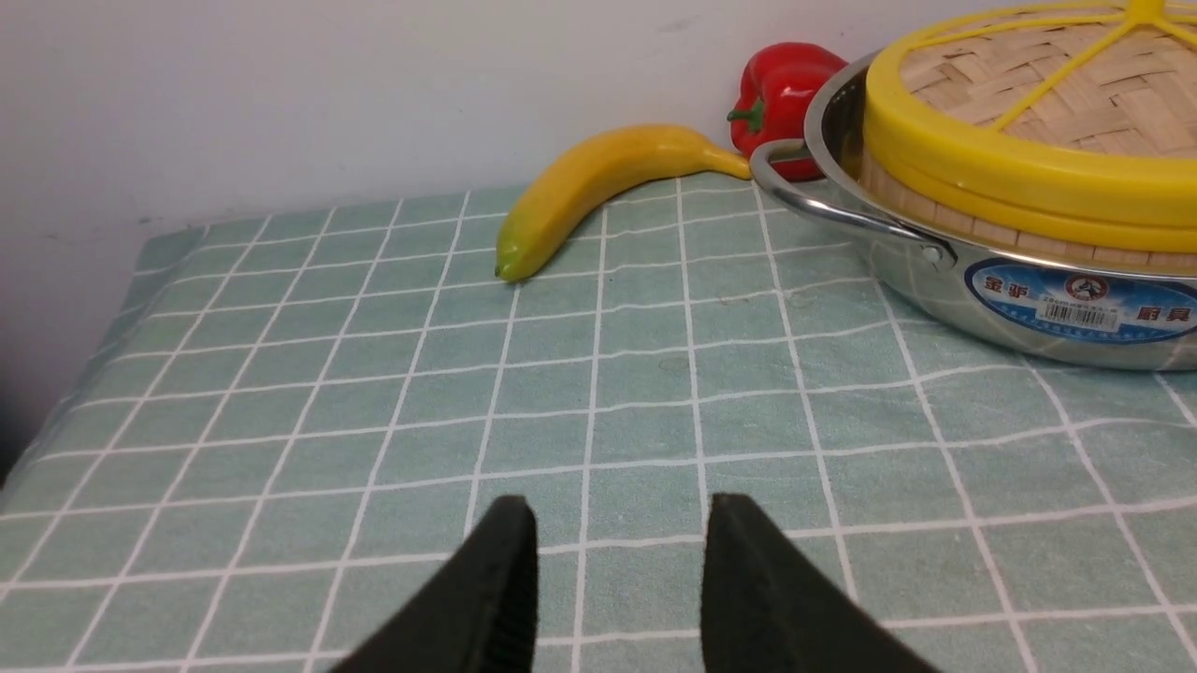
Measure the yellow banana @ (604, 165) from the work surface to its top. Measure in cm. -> Approx. 3.4 cm
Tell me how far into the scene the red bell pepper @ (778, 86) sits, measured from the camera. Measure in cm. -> Approx. 47.8 cm
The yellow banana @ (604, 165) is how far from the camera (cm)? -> Approx. 50.8 cm
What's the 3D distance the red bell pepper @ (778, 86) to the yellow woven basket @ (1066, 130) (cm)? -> Approx. 19.8 cm
